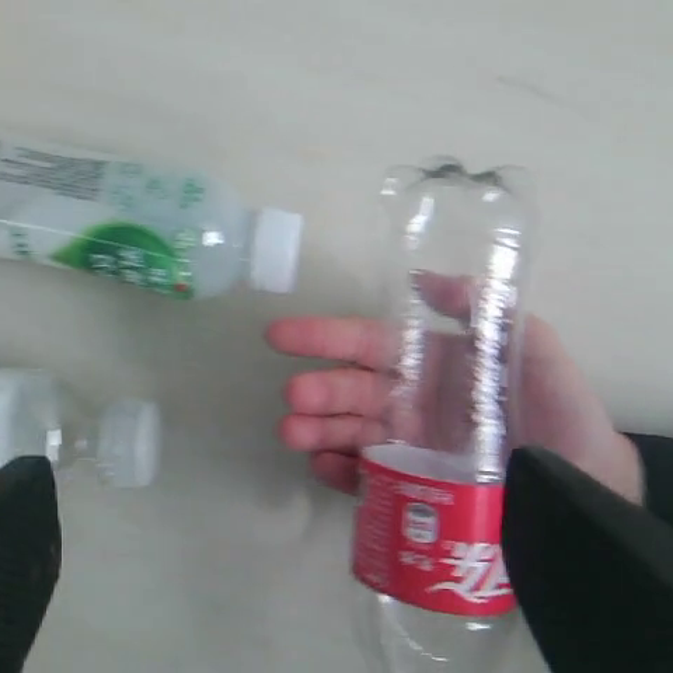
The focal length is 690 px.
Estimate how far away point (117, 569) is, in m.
0.358
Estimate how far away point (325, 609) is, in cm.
35.3
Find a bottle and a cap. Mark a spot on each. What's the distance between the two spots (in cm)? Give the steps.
Bottle: at (170, 232), depth ≈ 29.2 cm
Cap: at (279, 227), depth ≈ 31.6 cm
Difference across the image ≈ 4.7 cm
Depth difference = 31.6 − 29.2 = 2.4 cm
Distance = √(difference across the image² + depth difference²) = √(4.7² + 2.4²) = 5.3 cm
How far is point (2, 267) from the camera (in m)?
0.363
